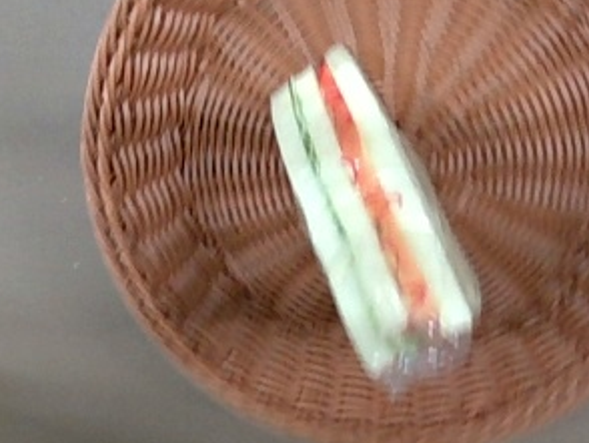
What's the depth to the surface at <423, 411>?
~0.403 meters

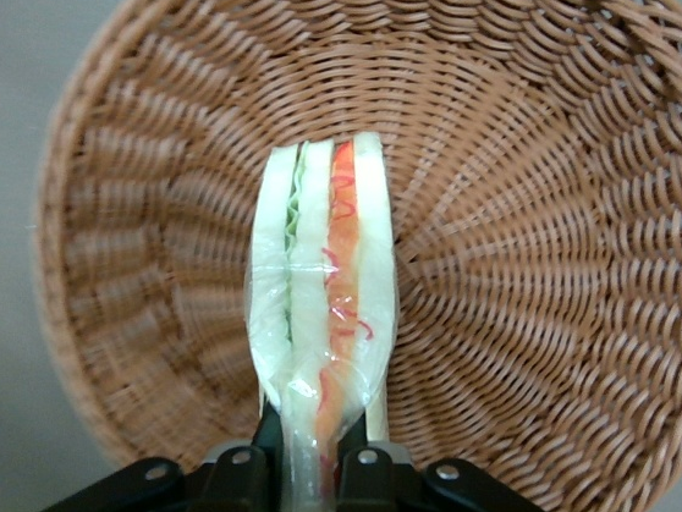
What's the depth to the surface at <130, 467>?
~0.110 meters

